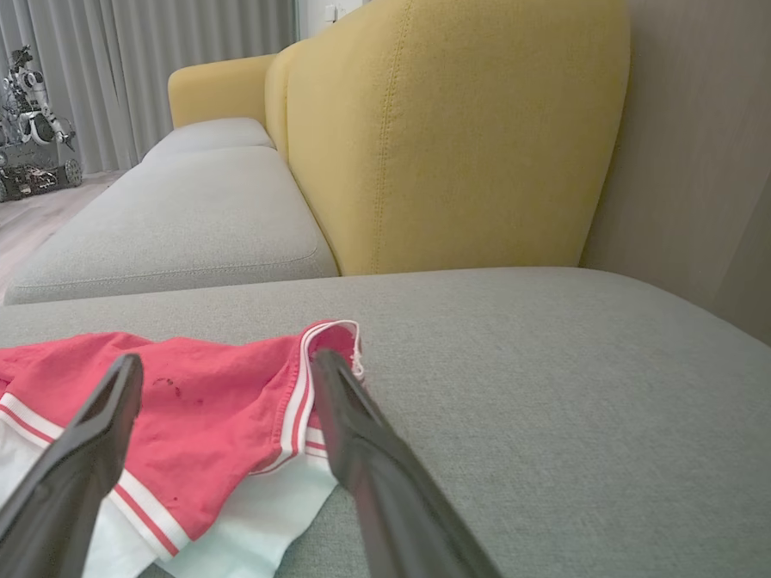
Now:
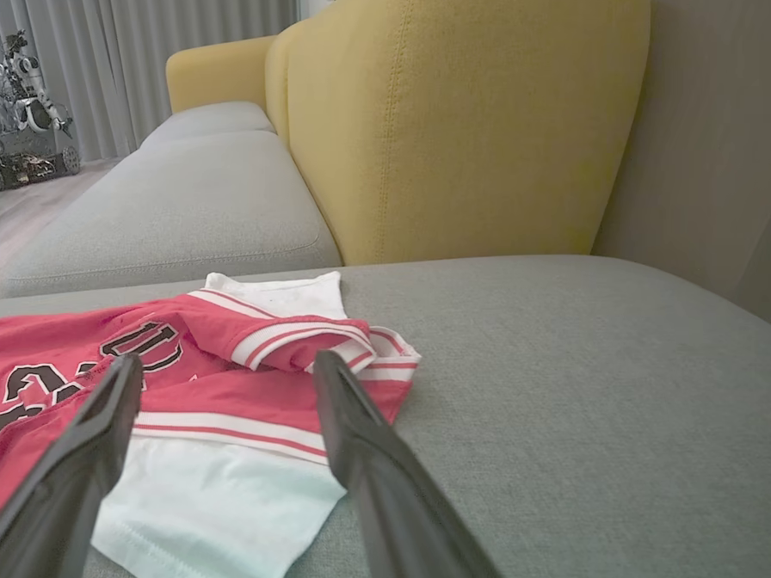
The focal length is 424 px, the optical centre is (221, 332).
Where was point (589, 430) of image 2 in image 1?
[567, 426]
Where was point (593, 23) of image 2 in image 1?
[575, 49]
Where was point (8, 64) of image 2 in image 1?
[13, 78]
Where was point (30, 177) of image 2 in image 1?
[32, 189]
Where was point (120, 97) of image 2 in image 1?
[122, 112]
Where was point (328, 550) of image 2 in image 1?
[324, 532]
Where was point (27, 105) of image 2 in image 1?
[30, 118]
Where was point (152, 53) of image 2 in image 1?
[155, 70]
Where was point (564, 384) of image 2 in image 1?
[545, 384]
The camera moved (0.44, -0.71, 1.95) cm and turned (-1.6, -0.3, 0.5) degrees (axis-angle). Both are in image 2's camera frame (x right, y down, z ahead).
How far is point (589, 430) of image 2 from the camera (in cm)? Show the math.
Match in image 1: (567, 426)
Lens distortion: too large to triangulate
Depth by eye ≈ 23.2 cm
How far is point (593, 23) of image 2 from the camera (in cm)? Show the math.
Match in image 1: (575, 49)
Lens distortion: too large to triangulate
Depth by eye ≈ 40.2 cm
